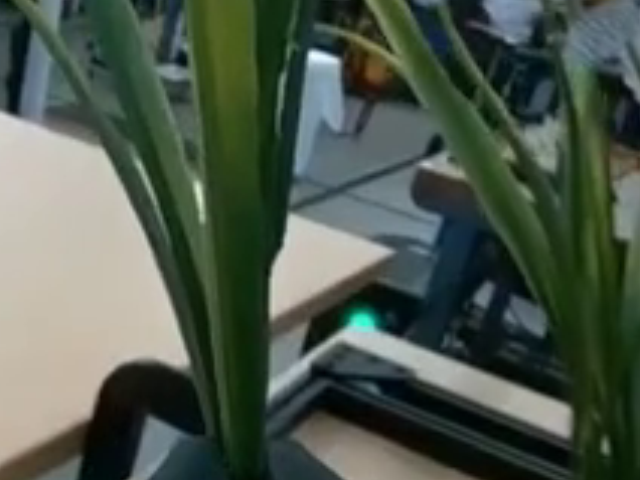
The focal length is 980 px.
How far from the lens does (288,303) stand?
33.86 inches

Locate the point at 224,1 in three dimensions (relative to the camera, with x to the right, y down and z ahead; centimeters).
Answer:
(-0.9, -2.2, 9.4)

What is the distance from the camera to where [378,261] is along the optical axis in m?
1.07

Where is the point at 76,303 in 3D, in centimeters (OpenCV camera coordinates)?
(-18.8, 4.9, 73.6)

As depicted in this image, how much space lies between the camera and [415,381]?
715mm

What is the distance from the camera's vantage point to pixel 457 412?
2.272 ft

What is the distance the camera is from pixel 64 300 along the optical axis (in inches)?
29.00

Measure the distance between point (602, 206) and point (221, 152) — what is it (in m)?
0.14

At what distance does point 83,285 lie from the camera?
774 millimetres

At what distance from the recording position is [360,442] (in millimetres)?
638

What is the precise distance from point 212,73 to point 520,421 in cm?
64.4

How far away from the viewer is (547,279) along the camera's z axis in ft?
0.77

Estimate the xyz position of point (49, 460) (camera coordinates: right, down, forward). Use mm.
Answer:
(-156, 127, 539)

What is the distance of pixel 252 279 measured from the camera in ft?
0.32
